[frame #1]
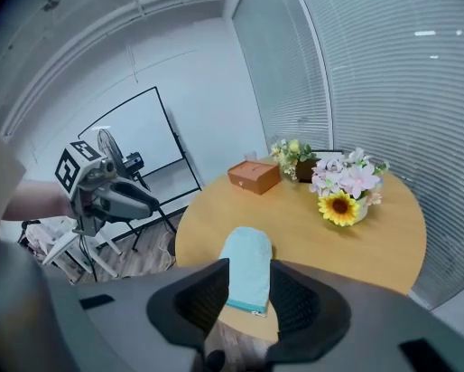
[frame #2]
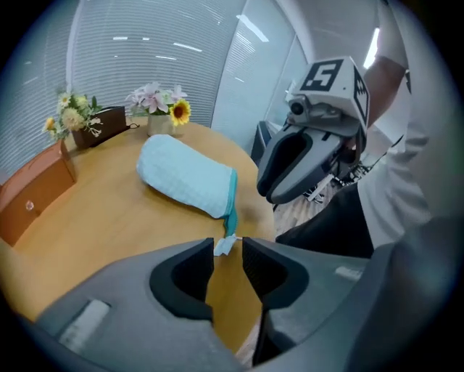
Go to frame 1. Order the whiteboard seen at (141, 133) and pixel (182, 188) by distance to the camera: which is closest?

In the depth comparison of the whiteboard seen at (141, 133) and pixel (182, 188), the closer one is the whiteboard seen at (141, 133).

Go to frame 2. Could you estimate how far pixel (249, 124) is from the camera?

The range from the camera to pixel (249, 124) is 1.530 metres.

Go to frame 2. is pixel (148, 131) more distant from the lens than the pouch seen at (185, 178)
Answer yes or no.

Yes.

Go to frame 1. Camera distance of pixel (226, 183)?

Pixel (226, 183) is at a depth of 0.816 metres.

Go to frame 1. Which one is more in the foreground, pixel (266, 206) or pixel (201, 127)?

Between pixel (266, 206) and pixel (201, 127), the one closer to the camera is pixel (266, 206).

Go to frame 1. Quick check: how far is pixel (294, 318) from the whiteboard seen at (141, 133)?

The segment joining pixel (294, 318) and the whiteboard seen at (141, 133) has a length of 1.995 metres.

